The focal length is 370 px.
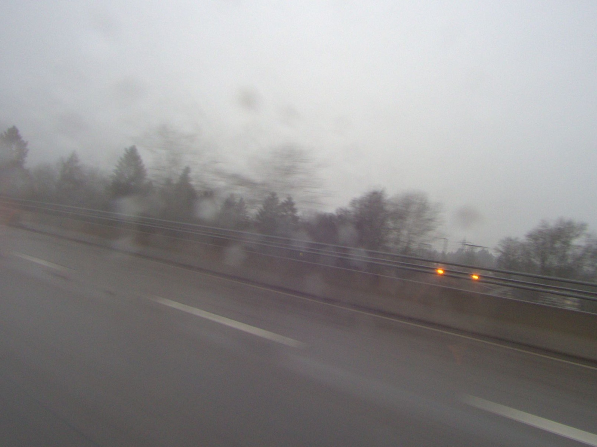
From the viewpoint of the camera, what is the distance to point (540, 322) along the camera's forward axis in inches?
269

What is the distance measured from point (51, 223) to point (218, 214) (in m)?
8.77

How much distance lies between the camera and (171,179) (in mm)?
23561

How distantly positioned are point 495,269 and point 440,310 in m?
1.40

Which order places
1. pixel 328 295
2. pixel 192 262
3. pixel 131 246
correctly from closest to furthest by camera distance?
pixel 328 295 → pixel 192 262 → pixel 131 246

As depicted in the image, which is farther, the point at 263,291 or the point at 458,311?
the point at 263,291

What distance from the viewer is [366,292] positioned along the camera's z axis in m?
8.70

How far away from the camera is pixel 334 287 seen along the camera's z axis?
30.2 ft

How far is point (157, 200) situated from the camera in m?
25.3

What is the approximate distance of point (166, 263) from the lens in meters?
12.2

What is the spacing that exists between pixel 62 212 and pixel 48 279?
50.2 feet

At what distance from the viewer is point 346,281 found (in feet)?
29.7

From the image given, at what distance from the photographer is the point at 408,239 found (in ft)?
161

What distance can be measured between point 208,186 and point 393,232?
30525 mm

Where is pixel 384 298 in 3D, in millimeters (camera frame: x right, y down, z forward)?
(1998, 1683, 8439)

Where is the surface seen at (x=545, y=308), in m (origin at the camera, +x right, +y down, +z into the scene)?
(4.70, 1.56, 6.81)

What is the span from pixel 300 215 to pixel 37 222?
13.3m

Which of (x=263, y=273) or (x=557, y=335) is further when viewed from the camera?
(x=263, y=273)

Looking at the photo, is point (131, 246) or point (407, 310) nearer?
point (407, 310)

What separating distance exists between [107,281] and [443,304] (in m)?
7.12

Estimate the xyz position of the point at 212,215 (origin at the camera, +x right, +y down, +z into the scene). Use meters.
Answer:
(-5.32, -0.46, 23.18)

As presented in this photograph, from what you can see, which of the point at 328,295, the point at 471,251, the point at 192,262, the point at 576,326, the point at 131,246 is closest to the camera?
the point at 576,326

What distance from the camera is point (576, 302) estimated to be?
26.2 feet
